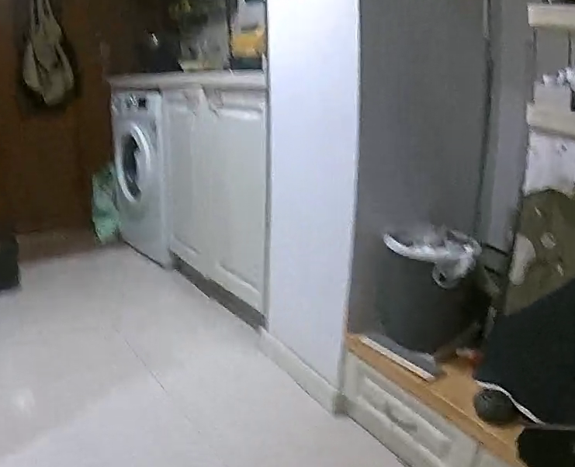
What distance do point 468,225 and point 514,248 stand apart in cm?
39.2

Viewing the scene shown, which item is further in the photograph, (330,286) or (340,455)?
(330,286)

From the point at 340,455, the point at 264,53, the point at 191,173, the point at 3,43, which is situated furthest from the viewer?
the point at 3,43

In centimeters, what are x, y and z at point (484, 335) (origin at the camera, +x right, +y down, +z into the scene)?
(52.5, 24.4, 145.2)

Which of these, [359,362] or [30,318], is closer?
[359,362]

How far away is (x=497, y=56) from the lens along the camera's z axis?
144.1 cm

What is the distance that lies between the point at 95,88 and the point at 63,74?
0.21 m

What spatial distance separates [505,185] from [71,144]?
2.40 meters

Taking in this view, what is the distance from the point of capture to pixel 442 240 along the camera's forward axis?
145.5 centimetres

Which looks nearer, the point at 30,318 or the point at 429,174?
the point at 429,174

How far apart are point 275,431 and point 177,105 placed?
1.43 m

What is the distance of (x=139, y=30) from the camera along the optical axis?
3.21 metres

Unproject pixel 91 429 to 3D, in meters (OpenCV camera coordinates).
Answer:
(-0.528, 0.529, 1.448)

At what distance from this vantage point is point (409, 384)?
1337 millimetres

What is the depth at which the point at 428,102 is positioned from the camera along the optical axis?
1.44 m

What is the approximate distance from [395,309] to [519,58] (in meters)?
0.83

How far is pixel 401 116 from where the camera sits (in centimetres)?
142.9

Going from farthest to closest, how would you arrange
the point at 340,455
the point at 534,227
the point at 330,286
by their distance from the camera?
the point at 330,286
the point at 340,455
the point at 534,227

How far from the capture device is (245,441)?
1.46 m

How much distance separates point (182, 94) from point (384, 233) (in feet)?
3.87

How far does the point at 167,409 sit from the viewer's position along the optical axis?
158.3 centimetres

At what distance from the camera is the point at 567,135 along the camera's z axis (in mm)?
1027

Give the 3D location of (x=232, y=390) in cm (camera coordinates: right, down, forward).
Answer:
(-16.3, 47.3, 170.0)
